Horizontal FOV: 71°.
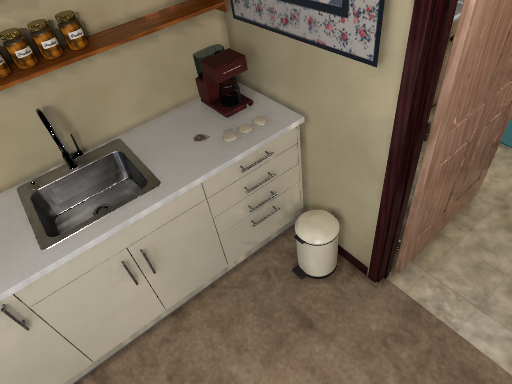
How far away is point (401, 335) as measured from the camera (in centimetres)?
188.6

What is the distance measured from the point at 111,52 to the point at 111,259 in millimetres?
965

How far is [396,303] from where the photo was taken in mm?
2012

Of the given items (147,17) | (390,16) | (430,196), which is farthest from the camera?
(430,196)

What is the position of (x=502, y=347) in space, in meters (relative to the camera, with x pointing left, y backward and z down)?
(-1.229, -1.782, 0.775)

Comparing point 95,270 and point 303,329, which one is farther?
point 303,329

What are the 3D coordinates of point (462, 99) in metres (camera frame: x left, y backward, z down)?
(-0.819, -1.418, -0.367)

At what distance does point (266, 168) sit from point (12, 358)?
1.421 m

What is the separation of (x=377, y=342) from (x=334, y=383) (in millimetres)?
315

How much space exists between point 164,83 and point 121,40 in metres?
0.444

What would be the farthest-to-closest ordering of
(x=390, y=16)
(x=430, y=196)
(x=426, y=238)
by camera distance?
(x=426, y=238) > (x=430, y=196) > (x=390, y=16)

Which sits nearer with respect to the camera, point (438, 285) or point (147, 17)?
point (147, 17)

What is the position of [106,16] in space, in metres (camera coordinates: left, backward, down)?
(0.670, -1.603, -0.787)

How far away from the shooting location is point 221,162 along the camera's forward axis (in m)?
1.653

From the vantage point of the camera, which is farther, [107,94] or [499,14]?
[107,94]

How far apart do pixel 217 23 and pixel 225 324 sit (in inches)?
66.31

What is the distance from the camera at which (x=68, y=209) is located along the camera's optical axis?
71.25 inches

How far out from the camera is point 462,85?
1340mm

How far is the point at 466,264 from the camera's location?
2127 millimetres

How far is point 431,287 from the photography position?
2053mm

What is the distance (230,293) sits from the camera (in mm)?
2190

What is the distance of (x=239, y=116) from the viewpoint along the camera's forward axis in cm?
191.1

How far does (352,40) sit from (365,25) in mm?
83
